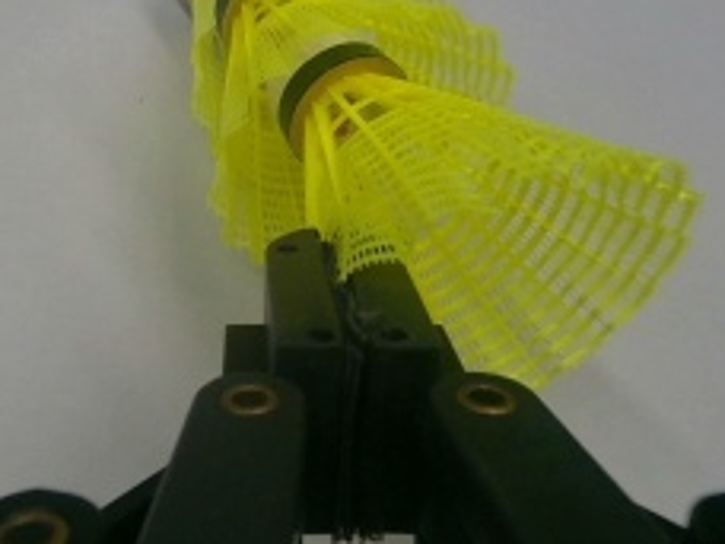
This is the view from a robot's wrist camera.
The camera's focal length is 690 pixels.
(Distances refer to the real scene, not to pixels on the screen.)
Point [141, 259] and point [205, 456] sit about 9.4 centimetres from each other.
Between point [65, 49] and point [205, 456], the greater distance from the camera belongs to point [65, 49].
From the lens, point [58, 392] is about 12.7 centimetres away.
The range from the camera to point [141, 259] is 14.7 centimetres.
In camera coordinates, point [81, 65] has a depth of 17.1 centimetres.
Between point [370, 427] and point [176, 170], the one closer to the camera is point [370, 427].
